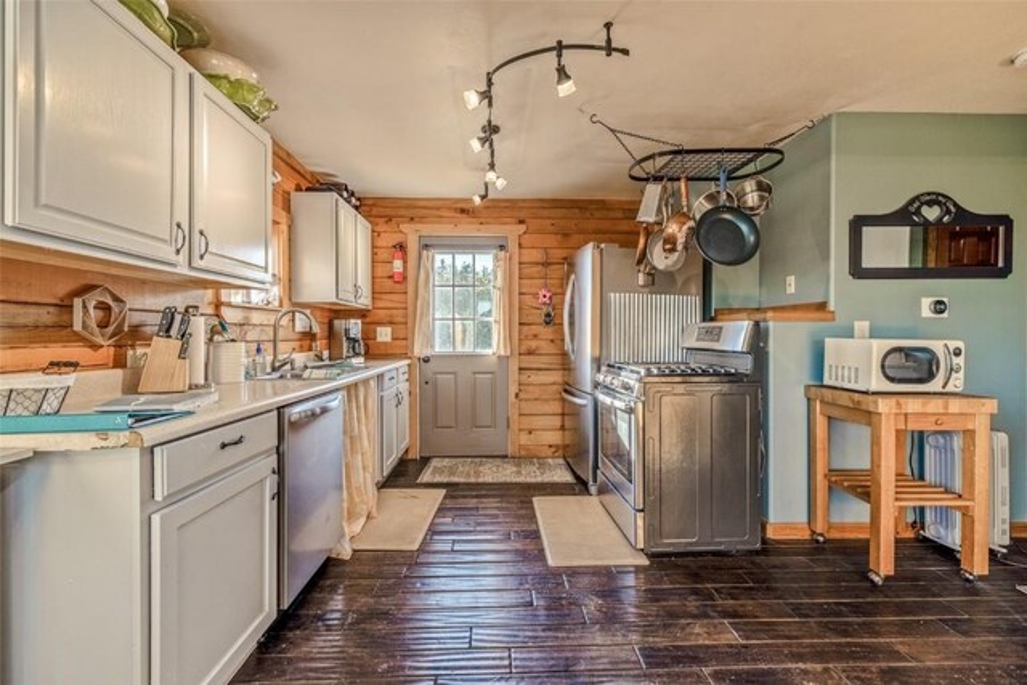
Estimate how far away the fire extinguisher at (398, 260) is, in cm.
449.2
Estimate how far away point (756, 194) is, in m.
2.916
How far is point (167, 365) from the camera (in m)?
1.833
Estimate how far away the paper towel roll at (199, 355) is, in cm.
209.5
